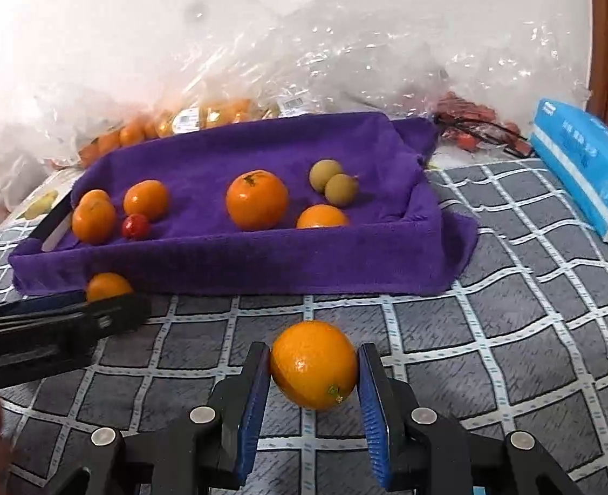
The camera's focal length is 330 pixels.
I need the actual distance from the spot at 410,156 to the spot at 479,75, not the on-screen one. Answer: 26.9 cm.
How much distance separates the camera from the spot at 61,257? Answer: 18.9 cm.
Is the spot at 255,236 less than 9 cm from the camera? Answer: No.
